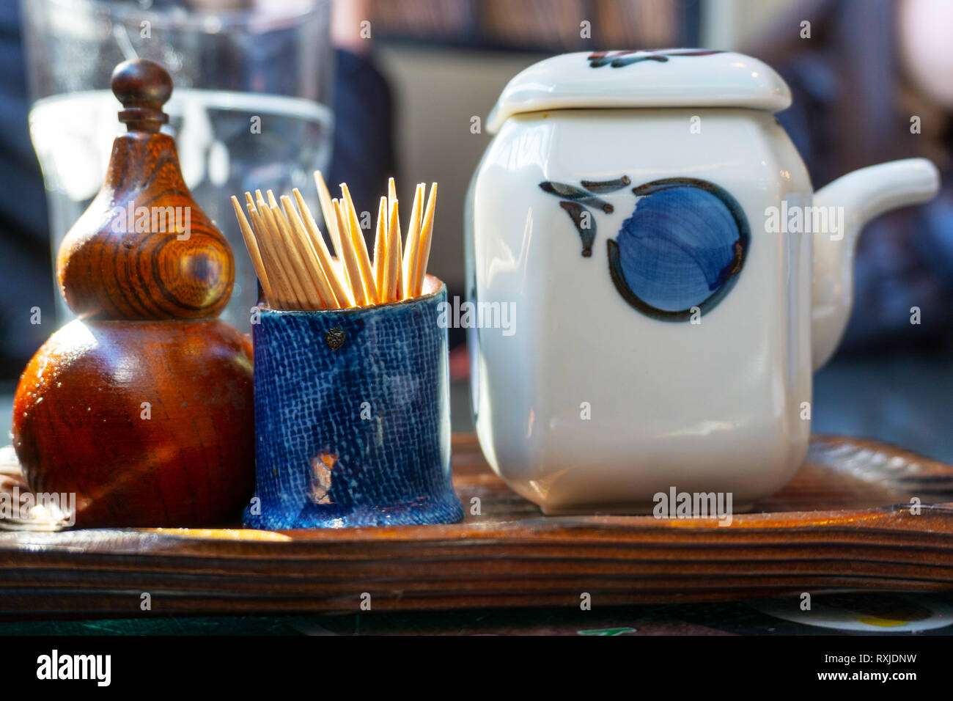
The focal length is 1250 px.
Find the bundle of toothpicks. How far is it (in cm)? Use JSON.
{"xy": [352, 266], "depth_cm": 24.5}
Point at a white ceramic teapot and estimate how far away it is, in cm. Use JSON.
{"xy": [656, 279], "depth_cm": 25.2}
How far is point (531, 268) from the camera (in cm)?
25.2
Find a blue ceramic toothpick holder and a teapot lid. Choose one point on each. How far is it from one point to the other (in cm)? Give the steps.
Blue ceramic toothpick holder: at (352, 417), depth ≈ 24.1 cm
Teapot lid: at (641, 83), depth ≈ 25.1 cm
Gap across the image ≈ 8.7 cm
Depth gap = 25.1 - 24.1 = 1.0 cm
Distance = sqrt(gap across the image^2 + depth gap^2) = sqrt(8.7^2 + 1.0^2) = 8.8 cm
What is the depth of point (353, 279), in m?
0.246
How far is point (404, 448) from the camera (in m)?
0.246
